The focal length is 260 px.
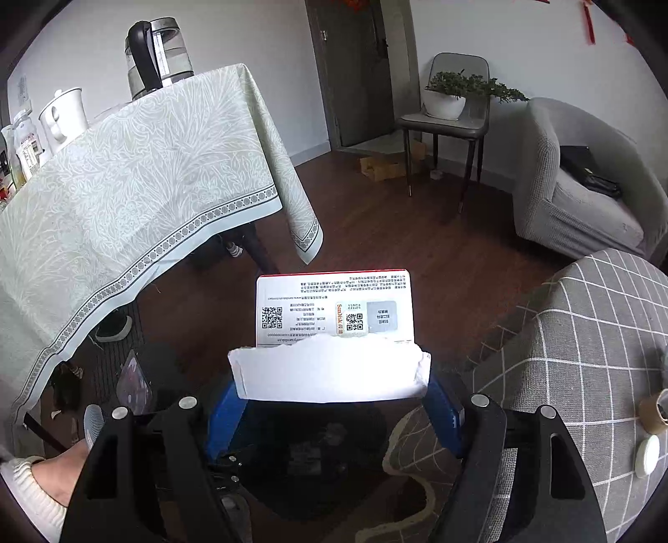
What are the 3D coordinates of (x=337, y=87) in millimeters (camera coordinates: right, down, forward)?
(36, -1657, 1728)

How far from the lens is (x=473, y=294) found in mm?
785

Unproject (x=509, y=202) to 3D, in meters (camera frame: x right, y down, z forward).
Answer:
(1.001, -0.451, 1.160)

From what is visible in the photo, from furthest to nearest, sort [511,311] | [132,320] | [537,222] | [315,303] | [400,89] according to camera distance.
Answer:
1. [400,89]
2. [132,320]
3. [537,222]
4. [511,311]
5. [315,303]

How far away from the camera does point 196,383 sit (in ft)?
2.29

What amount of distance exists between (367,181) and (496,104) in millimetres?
946

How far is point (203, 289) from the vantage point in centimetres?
100.8

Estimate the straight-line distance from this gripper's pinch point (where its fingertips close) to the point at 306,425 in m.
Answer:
0.55

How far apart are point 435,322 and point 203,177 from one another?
2.345 feet

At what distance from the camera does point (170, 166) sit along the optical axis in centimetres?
30.9

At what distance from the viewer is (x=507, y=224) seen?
3.345ft

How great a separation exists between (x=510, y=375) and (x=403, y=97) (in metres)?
2.85

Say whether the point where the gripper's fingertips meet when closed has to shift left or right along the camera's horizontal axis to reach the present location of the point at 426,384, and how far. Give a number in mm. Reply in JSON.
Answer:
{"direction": "right", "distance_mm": 33}

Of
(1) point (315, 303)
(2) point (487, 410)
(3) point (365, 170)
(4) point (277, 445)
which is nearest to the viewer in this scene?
(2) point (487, 410)

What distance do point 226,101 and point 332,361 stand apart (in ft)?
1.38

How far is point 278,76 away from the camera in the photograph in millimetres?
1394

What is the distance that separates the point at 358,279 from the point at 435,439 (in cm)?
14.4

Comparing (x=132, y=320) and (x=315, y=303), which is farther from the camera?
(x=132, y=320)

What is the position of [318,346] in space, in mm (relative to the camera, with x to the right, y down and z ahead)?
(-5, 22, 85)

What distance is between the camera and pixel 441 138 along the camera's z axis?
1348 mm

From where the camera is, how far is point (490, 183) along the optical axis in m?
1.29

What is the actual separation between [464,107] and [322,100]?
1.26 m

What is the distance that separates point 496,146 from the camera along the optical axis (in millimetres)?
1112

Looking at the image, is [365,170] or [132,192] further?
[365,170]

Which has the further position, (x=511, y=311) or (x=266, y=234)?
(x=266, y=234)

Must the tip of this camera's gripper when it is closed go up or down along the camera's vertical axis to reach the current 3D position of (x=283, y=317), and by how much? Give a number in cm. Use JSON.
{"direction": "up", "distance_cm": 2.0}

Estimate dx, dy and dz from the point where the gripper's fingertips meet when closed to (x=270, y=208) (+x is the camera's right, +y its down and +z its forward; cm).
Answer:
(-11.3, -16.7, 30.7)
